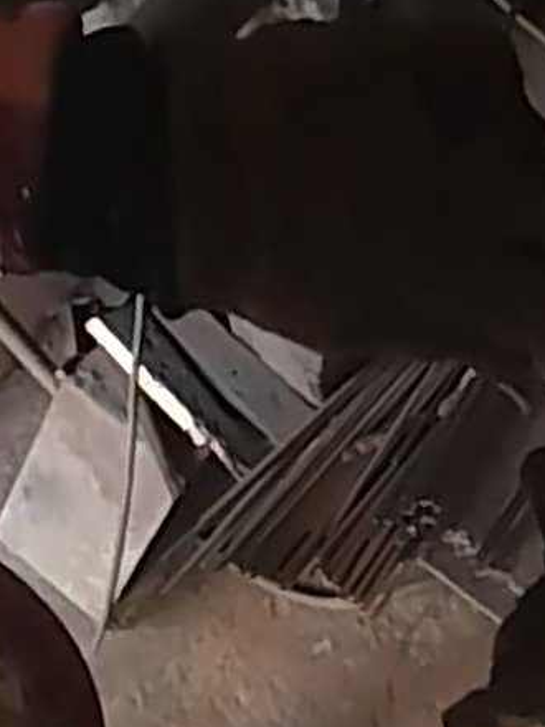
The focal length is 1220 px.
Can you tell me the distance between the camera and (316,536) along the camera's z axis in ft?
3.076

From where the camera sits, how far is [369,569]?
927 millimetres

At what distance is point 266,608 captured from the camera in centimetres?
132.5

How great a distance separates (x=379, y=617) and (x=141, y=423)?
367mm

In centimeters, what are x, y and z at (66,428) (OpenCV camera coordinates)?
(-19.8, 6.4, 119.7)

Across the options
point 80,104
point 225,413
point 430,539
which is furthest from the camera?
point 225,413

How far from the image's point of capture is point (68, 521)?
123.1 centimetres

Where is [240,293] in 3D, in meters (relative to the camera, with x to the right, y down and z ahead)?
(-0.009, -0.020, 0.371)

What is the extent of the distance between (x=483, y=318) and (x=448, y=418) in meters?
0.594

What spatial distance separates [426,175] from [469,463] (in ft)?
1.995

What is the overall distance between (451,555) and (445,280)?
1.981ft

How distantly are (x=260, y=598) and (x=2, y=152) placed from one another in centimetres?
103.1

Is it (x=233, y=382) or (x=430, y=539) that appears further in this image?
(x=233, y=382)

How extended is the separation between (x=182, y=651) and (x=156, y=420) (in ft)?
1.066

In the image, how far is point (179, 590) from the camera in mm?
1341

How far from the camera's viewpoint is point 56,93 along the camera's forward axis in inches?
13.74

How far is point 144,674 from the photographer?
1.333 metres

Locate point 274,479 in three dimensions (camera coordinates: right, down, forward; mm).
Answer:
(2, 93, 971)

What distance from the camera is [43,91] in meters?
0.349

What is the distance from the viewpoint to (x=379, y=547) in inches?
36.39

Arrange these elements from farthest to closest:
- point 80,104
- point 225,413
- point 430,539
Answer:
point 225,413
point 430,539
point 80,104
